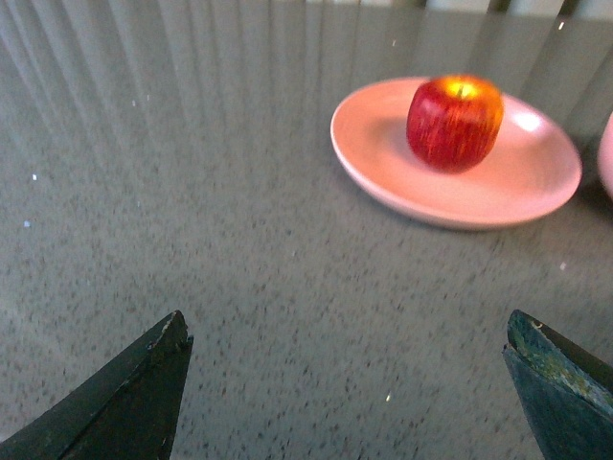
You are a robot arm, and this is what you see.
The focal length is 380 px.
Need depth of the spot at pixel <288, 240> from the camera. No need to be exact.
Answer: 27 centimeters
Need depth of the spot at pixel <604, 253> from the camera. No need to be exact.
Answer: 27 centimeters
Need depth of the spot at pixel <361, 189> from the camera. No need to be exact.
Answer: 30 centimeters
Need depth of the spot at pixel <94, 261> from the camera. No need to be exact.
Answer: 25 centimeters
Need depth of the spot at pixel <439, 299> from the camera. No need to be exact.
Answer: 24 centimeters
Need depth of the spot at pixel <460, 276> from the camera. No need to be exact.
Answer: 25 centimeters
